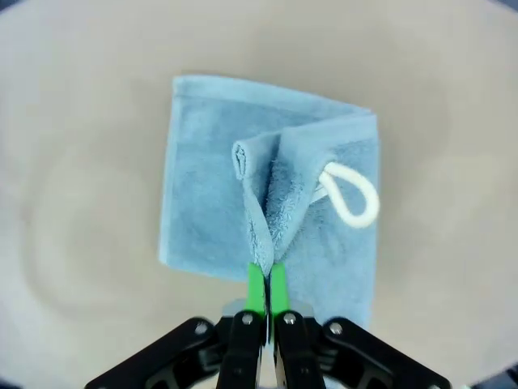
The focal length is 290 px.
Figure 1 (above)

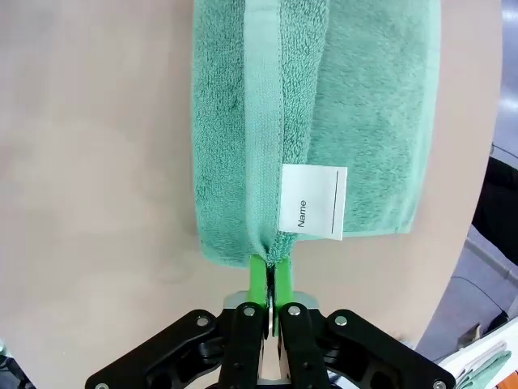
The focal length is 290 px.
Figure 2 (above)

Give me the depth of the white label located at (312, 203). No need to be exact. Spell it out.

One hundred thirty-five millimetres

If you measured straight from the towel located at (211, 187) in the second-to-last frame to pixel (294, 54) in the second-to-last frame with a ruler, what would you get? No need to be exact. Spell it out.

One hundred thirty-nine millimetres

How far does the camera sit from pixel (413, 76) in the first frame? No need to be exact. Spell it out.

Two hundred thirty-nine millimetres

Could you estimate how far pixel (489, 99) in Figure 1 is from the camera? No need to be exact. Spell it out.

Two hundred forty-one millimetres

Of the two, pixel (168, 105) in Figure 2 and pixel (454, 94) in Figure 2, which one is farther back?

Pixel (454, 94) in Figure 2

